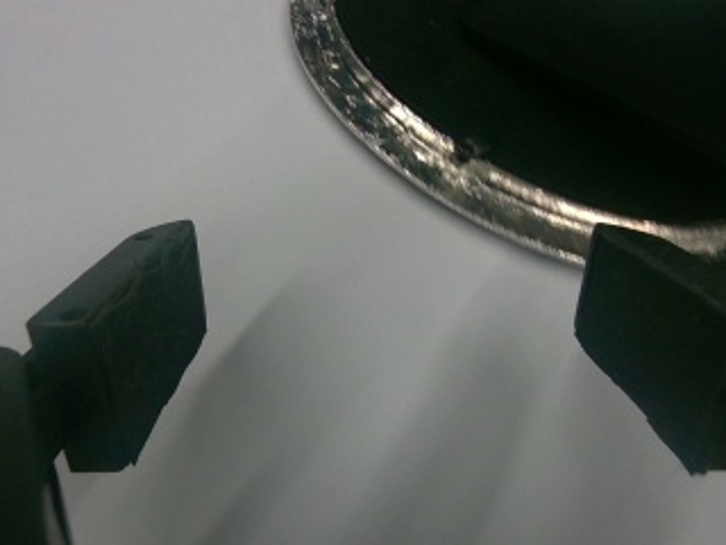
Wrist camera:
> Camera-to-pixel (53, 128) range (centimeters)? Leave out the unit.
13.6
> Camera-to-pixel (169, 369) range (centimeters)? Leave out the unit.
8.3
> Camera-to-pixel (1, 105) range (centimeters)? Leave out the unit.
13.8
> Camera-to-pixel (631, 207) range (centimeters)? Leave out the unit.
13.1
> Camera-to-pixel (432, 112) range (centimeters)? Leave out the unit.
14.1
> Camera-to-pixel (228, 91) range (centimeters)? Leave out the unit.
14.8
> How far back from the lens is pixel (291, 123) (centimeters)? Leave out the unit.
14.4
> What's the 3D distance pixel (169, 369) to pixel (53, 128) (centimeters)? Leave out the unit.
9.4
